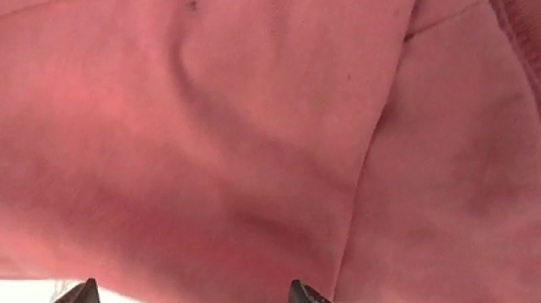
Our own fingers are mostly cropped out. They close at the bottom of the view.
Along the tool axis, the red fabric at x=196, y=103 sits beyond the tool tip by 7.0cm.
